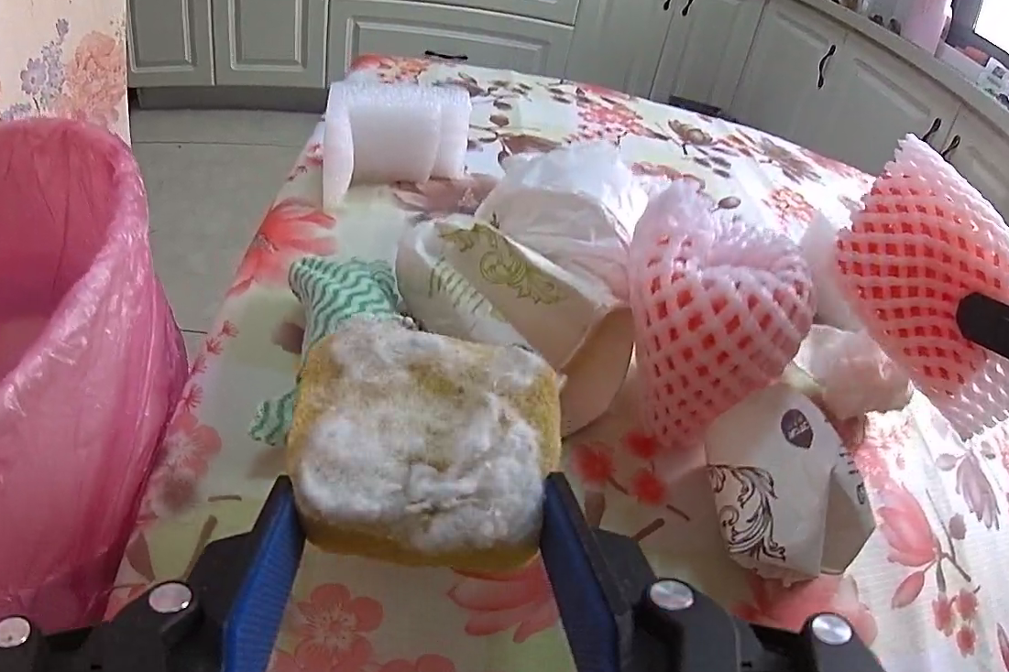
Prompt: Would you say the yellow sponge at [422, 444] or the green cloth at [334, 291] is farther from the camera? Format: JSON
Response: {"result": "green cloth"}

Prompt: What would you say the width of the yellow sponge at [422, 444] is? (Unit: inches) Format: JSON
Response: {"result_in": 2.3}

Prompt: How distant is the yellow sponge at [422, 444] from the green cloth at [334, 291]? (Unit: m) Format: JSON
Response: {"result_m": 0.103}

